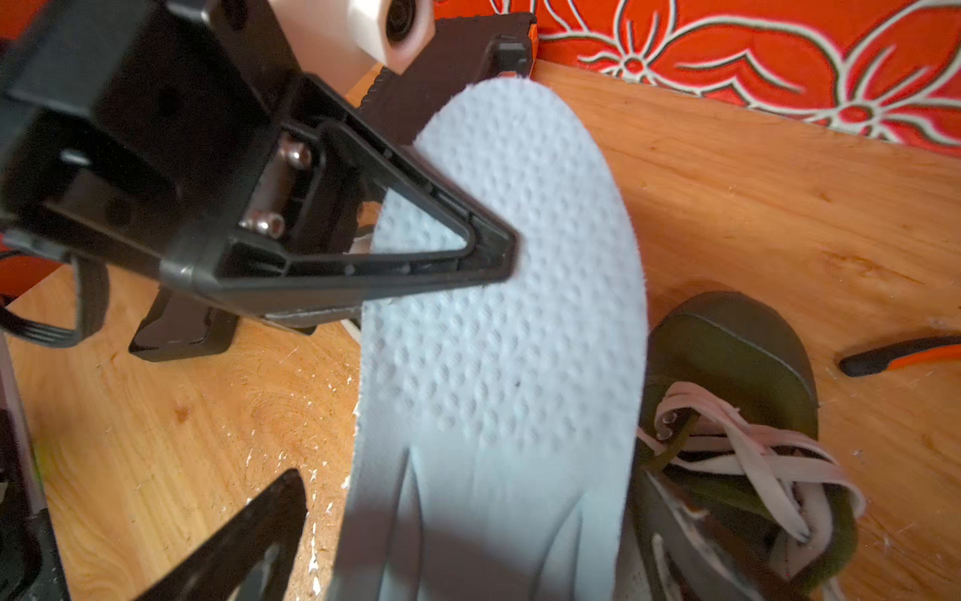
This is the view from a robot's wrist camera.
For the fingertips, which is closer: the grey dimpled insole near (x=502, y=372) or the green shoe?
The grey dimpled insole
